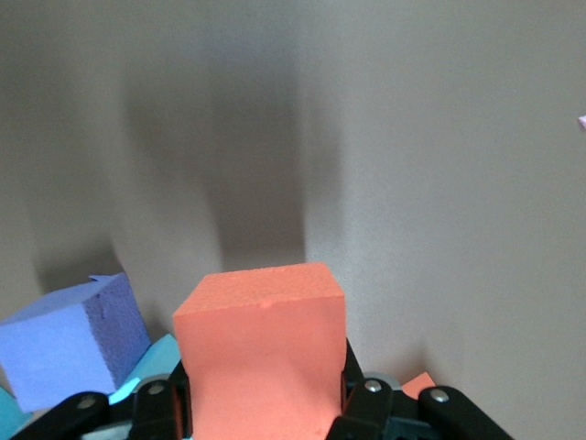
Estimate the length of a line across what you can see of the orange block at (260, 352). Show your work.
Physical span ≈ 5.7 cm
Endpoints: (181, 354), (345, 350)
Span in the image = √((345 - 181)² + (354 - 350)²) = 164 px
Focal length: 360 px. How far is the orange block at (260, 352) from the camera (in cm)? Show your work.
Depth = focal length × physical span / span in the image = 360 × 5.7 / 164 = 12.5 cm
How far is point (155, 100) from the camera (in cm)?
24.2
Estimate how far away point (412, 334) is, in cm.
27.3
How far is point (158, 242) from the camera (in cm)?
25.8
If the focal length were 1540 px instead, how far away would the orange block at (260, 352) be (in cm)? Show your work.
Depth = focal length × physical span / span in the image = 1540 × 5.7 / 164 = 53.5 cm
